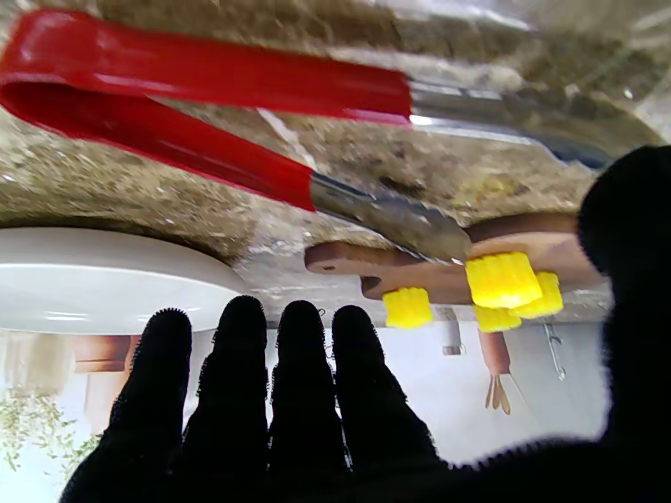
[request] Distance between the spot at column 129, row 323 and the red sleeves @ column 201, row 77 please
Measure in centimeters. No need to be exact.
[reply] 37
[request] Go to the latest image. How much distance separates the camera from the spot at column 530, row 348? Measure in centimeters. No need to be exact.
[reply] 87
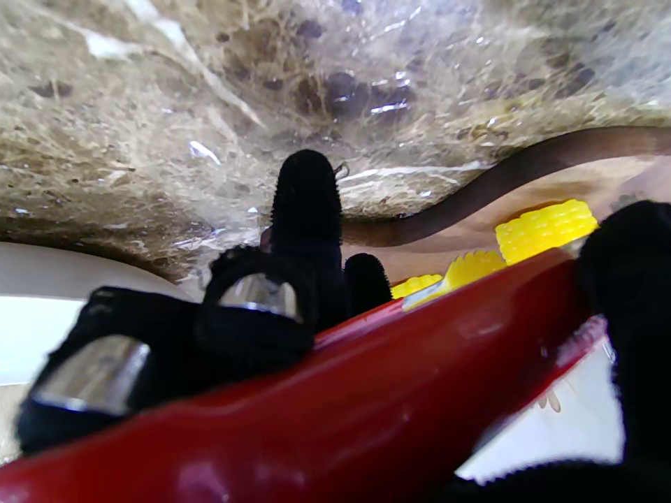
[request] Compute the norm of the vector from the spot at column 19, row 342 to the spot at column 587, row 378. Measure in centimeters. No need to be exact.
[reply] 85
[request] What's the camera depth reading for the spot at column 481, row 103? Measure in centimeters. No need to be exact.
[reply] 14
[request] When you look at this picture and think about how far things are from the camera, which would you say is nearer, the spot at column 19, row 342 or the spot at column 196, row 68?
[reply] spot at column 196, row 68
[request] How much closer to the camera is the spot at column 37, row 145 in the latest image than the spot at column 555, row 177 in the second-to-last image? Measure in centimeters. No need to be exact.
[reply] 10
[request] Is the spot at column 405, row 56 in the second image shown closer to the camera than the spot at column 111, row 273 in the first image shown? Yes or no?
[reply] Yes
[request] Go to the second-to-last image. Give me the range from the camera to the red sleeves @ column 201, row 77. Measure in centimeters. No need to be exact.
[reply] 10
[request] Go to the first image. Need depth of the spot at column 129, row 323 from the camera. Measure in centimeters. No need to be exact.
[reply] 40
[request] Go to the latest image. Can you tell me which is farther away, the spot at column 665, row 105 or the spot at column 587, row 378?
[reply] spot at column 587, row 378
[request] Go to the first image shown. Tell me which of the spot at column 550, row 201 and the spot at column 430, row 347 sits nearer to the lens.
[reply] spot at column 550, row 201
